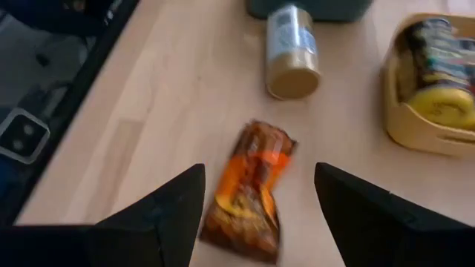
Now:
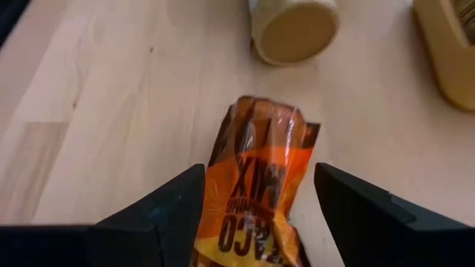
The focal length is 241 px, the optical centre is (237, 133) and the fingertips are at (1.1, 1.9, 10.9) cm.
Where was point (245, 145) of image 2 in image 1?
[251, 149]
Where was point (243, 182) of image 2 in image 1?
[247, 169]
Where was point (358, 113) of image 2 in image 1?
[329, 137]
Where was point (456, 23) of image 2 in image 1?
[393, 89]
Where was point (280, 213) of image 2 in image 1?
[266, 189]
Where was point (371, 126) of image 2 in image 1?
[335, 146]
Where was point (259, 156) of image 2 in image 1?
[258, 156]
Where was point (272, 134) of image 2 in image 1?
[267, 144]
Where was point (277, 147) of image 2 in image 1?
[269, 152]
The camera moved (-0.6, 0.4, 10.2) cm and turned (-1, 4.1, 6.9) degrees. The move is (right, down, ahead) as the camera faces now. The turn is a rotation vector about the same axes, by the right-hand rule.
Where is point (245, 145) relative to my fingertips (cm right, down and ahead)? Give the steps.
Same point in image 1: (251, 149)
Lens distortion: small
Without the rotation = (251, 149) rotated by (1, -4.1, -6.9) degrees = (235, 144)
Shift in x = 235 − 245 = -10 px
Pixels from centre = 235 − 237 = -2 px
Depth = (focal length × move right − pixels from centre × move ahead) / shift = (241 × (-0.6) − (-2) × 10.2) / (-10) = (-144.6 − (-20.4)) / (-10) = -124.2 / (-10) = 12.4 cm
Right of the camera = (x − centre x) × depth / focal length = (245 − 237) × 12.4 / 241 = 0.4 cm
Down from the camera = (y − centre y) × depth / focal length = (145 − 133) × 12.4 / 241 = 0.6 cm
From the fingertips = (right, down, depth) − fingertips = (0.4, 0.6, 12.4) − (1.1, 1.9, 10.9) = (-0.7, -1.3, 1.5) cm
Between the fingers? no
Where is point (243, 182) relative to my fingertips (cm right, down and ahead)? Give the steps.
Same point in image 1: (247, 169)
Lens distortion: small
Without the rotation = (247, 169) rotated by (1, -4.1, -6.9) degrees = (234, 164)
Shift in y = 164 − 182 = -18 px
Pixels from centre = 164 − 133 = 31 px
Depth = (focal length × move down − pixels from centre × move ahead) / shift = (241 × 0.4 − 31 × 10.2) / (-18) = (96.4 − 316.2) / (-18) = -219.8 / (-18) = 12.2 cm
Right of the camera = (x − centre x) × depth / focal length = (243 − 237) × 12.2 / 241 = 0.3 cm
Down from the camera = (y − centre y) × depth / focal length = (182 − 133) × 12.2 / 241 = 2.5 cm
From the fingertips = (right, down, depth) − fingertips = (0.3, 2.5, 12.2) − (1.1, 1.9, 10.9) = (-0.8, 0.6, 1.3) cm
Between the fingers? maybe
